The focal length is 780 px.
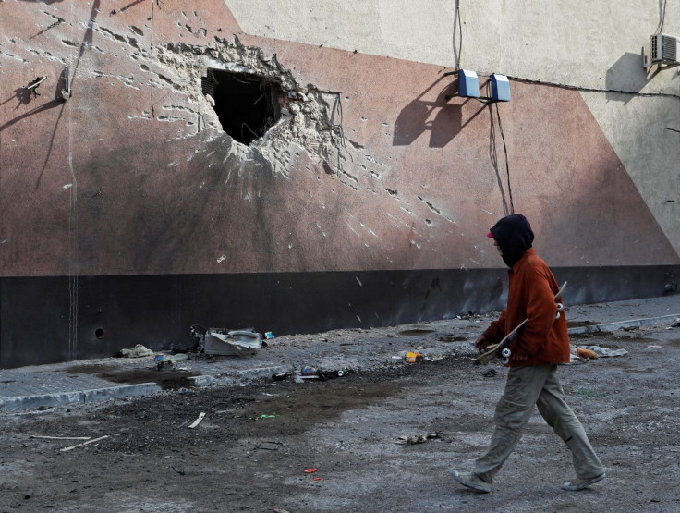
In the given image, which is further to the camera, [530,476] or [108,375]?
[108,375]

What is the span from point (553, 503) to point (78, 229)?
6905 millimetres

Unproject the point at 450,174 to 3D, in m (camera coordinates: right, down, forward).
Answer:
(1.90, -1.42, 13.45)

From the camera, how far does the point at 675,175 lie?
16688 mm

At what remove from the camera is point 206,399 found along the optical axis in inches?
305

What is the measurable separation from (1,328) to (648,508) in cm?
730

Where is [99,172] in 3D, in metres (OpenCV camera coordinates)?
(-2.99, -1.04, 9.68)

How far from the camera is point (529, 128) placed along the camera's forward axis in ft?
47.5

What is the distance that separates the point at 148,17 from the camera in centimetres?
1012

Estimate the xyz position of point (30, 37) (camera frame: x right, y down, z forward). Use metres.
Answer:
(-3.64, -2.57, 9.16)

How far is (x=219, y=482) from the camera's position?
16.5 feet

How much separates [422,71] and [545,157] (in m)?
3.25

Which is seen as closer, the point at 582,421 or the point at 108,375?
the point at 582,421

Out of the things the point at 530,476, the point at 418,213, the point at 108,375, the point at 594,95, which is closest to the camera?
the point at 530,476

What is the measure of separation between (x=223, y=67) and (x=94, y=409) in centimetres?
547

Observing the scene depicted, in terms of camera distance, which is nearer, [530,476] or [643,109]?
[530,476]

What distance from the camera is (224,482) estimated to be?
197 inches

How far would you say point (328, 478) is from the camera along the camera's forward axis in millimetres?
5105

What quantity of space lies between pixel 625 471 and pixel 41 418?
493 cm

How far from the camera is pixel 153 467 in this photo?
5.41 meters

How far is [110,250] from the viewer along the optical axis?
9.80 meters

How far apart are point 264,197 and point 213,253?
1.15m

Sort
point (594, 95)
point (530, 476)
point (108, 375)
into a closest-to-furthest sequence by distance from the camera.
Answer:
point (530, 476)
point (108, 375)
point (594, 95)
